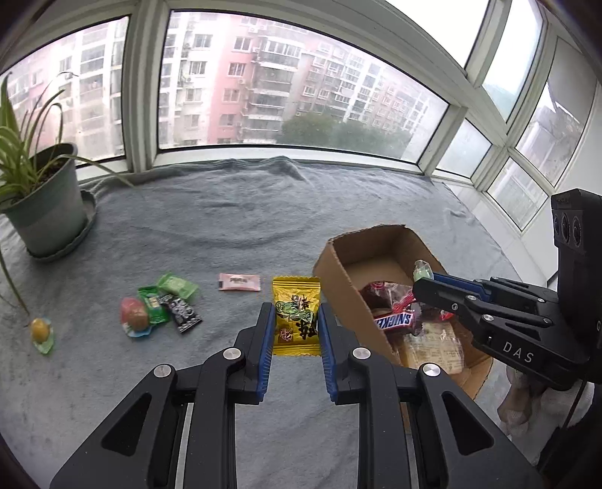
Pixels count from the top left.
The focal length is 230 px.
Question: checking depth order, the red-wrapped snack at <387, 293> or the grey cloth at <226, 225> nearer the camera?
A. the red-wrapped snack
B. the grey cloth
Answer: A

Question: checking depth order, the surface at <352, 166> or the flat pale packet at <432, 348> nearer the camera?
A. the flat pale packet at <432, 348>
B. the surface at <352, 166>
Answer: A

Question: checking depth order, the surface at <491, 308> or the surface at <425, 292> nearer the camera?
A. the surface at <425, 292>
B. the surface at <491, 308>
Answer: B

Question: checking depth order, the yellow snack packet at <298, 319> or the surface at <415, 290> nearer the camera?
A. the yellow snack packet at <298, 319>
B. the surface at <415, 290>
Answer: A

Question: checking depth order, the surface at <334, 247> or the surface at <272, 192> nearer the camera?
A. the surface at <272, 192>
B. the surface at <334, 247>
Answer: B

